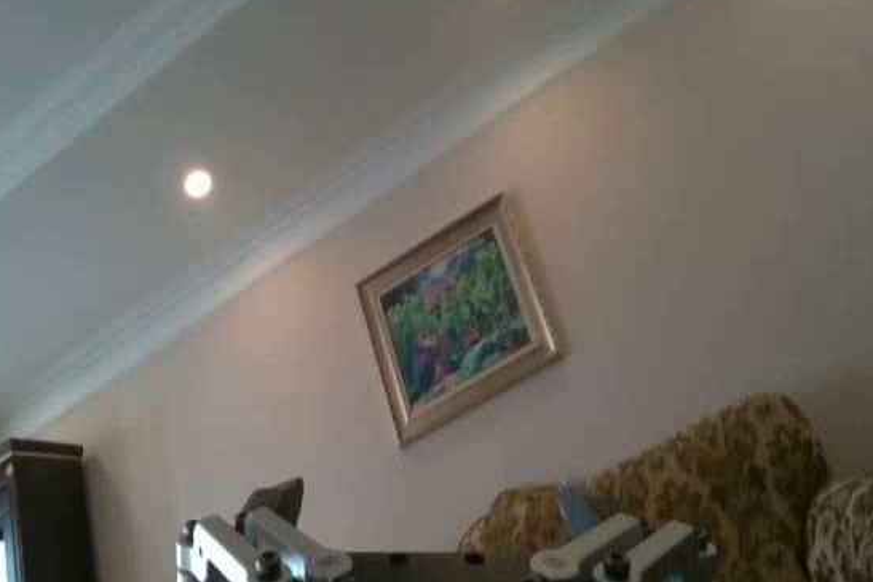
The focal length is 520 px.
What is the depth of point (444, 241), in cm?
251.1
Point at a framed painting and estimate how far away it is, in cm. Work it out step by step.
Position in the image: (462, 318)
Edge pixels: (378, 362), (532, 275)
Size in the image = √((532 − 378)² + (362 − 275)²) = 177 px
True size ≈ 77.9 cm
Distance = focal length × true size / size in the image = 520 × 77.9 / 177 = 228.9 cm
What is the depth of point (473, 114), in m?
2.60
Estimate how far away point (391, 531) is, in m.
2.34
